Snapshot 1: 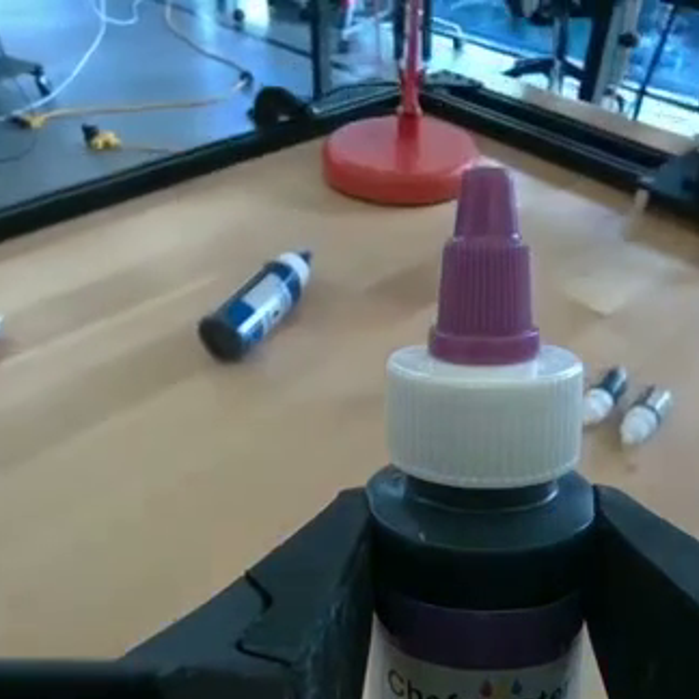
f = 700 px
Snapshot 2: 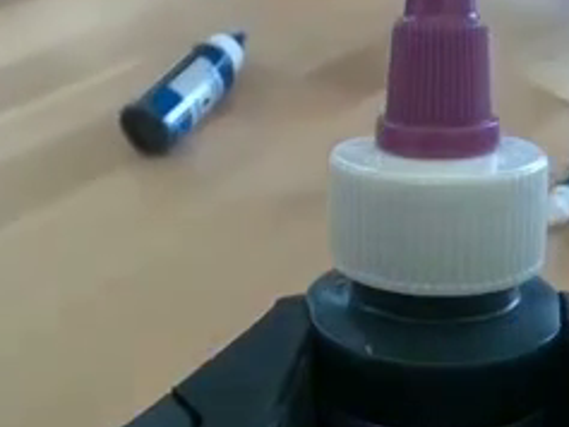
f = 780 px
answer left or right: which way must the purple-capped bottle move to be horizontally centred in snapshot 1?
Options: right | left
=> left
